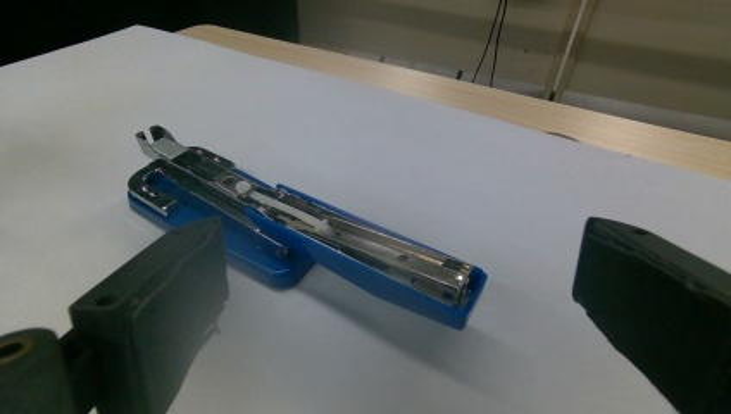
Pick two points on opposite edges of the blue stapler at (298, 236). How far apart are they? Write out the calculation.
True size ≈ 4.6 cm
Opposite edges: (276, 287), (314, 200)
Size in the image = √((314 - 276)² + (287 - 200)²) = 95 px
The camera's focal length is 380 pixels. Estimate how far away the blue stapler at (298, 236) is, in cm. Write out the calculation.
Depth = focal length · true size / size in the image = 380 · 4.6 / 95 = 18.4 cm
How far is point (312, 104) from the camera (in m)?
0.33
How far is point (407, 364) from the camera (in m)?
0.16
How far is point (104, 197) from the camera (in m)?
0.24
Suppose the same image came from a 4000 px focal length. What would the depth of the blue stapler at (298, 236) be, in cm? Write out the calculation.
Depth = focal length · true size / size in the image = 4000 · 4.6 / 95 = 193.7 cm
